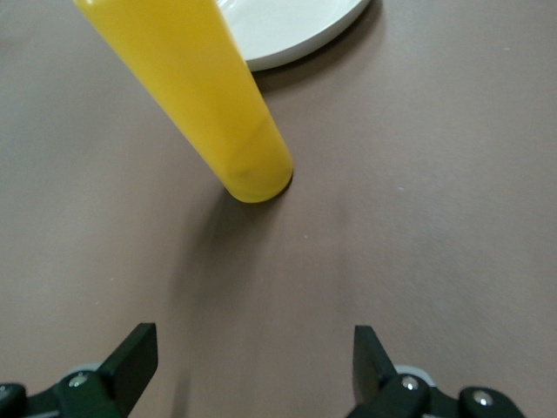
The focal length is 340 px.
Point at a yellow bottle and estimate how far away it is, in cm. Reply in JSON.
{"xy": [177, 45], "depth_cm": 12.1}
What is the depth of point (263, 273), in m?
0.19
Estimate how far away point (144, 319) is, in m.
0.20
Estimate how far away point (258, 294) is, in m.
0.18
